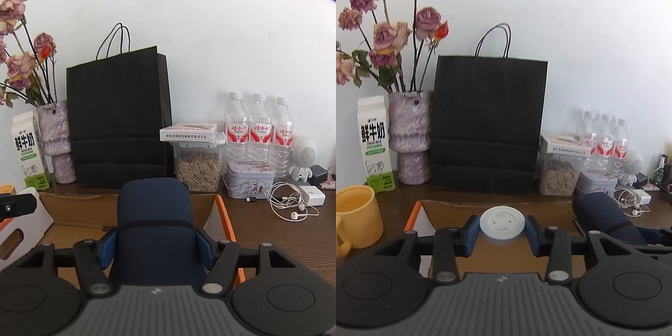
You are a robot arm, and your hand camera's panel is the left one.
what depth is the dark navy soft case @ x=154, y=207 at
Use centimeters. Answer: About 14.3 cm from the camera.
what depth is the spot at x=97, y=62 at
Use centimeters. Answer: About 39.0 cm from the camera.
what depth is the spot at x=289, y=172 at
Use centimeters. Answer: About 45.6 cm from the camera.
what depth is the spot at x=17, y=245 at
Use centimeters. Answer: About 22.5 cm from the camera.
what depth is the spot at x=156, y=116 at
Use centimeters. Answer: About 39.5 cm from the camera.
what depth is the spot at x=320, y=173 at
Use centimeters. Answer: About 42.1 cm from the camera.
